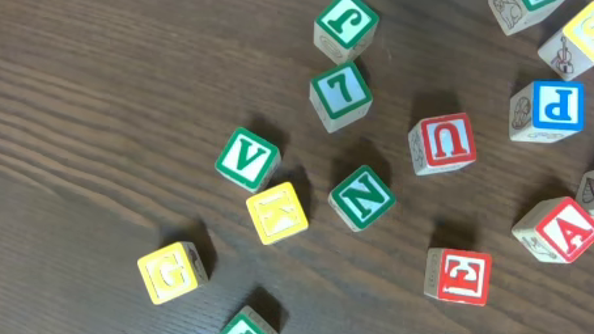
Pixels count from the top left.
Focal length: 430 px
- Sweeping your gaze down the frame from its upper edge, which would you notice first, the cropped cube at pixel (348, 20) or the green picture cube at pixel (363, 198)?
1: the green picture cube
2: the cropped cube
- 2
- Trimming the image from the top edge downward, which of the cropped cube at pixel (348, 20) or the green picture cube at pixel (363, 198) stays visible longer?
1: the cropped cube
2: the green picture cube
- 2
